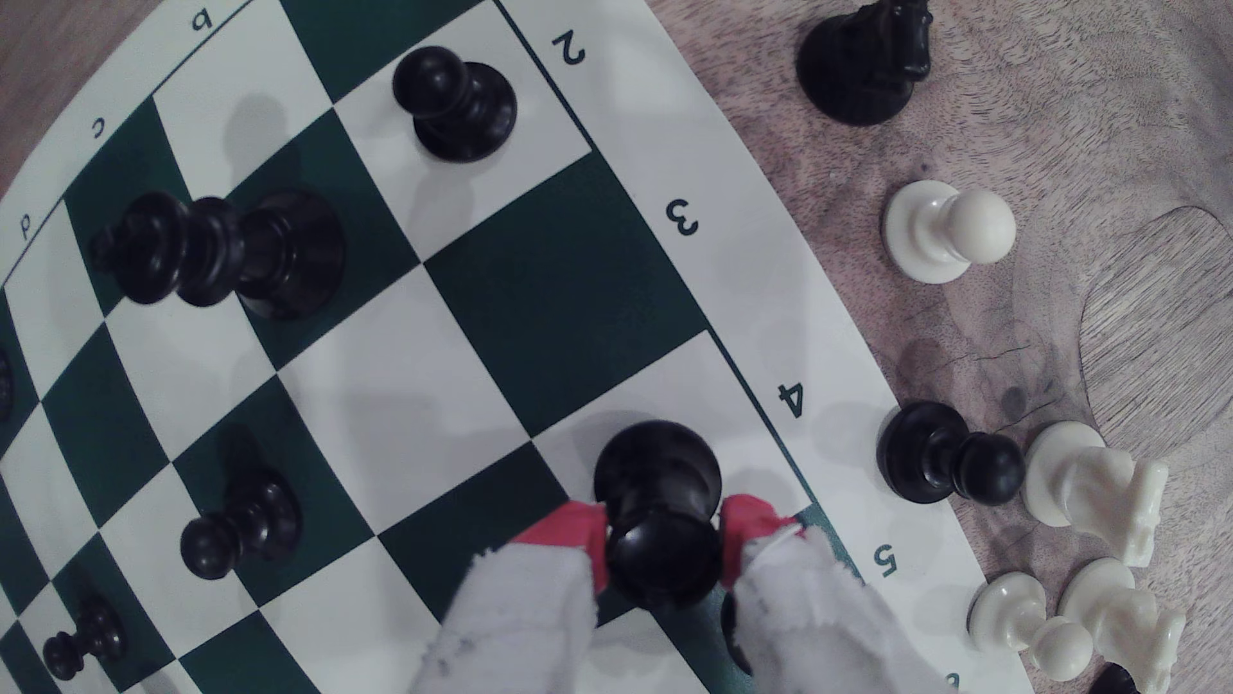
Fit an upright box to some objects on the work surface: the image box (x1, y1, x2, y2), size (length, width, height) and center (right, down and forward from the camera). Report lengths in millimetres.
white chess pawn: [883, 180, 1016, 284]; [18, 14, 30]; [54, -19, 121] mm
white chess pawn: [968, 573, 1093, 681]; [17, 15, 30]; [78, 54, 126] mm

